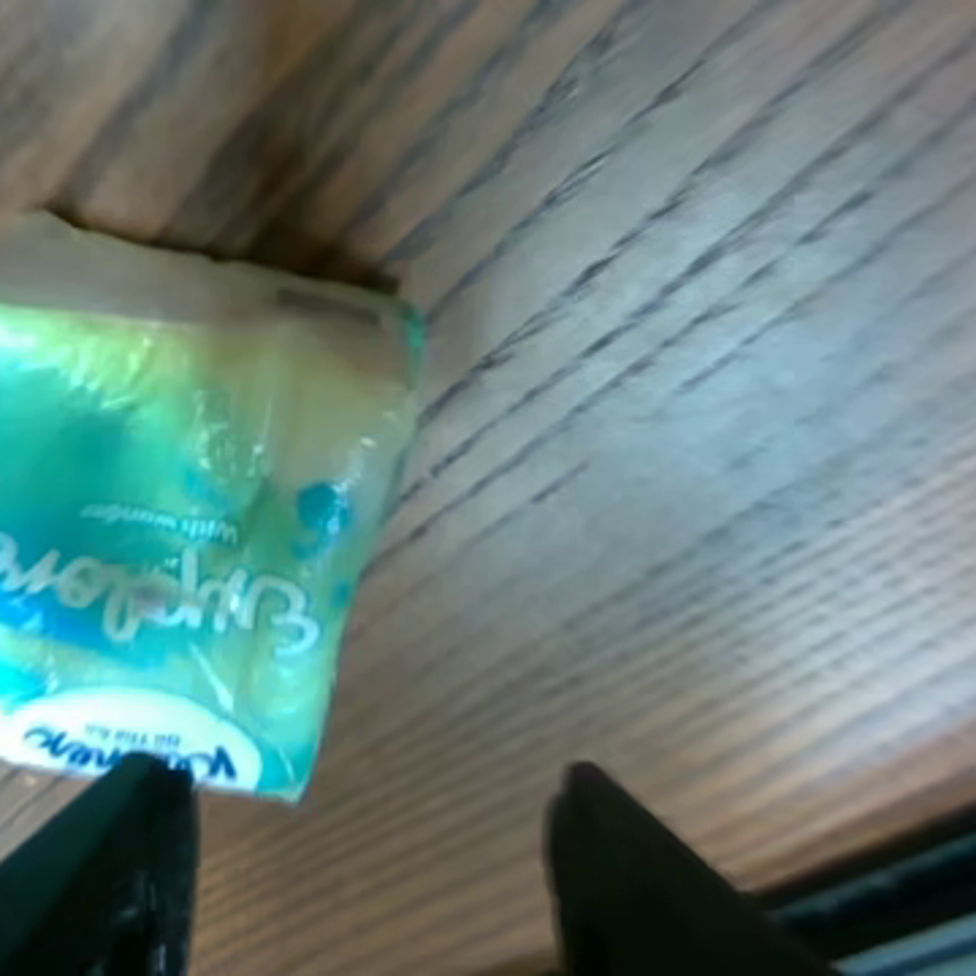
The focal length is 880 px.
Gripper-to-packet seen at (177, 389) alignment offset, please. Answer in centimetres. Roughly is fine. left by 2 centimeters / up by 4 centimeters
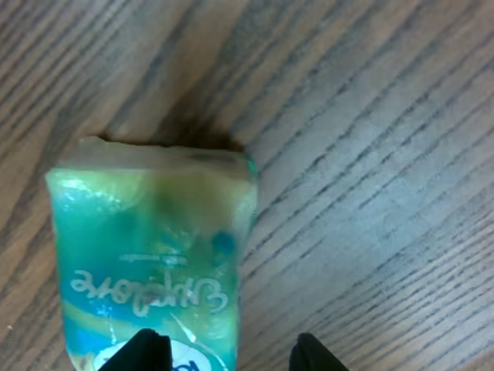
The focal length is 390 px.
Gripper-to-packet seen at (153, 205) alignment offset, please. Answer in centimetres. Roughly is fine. left by 2 centimeters / up by 3 centimeters
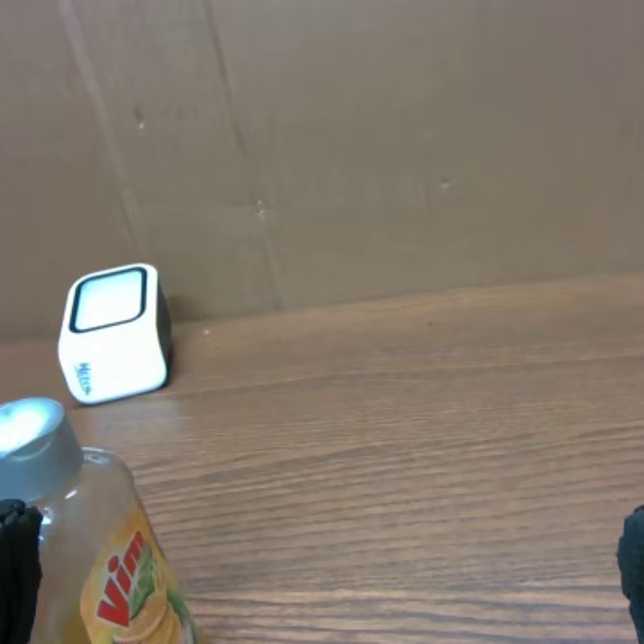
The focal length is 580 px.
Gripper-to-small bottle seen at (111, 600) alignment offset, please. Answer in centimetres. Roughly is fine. left by 9 centimeters / down by 11 centimeters
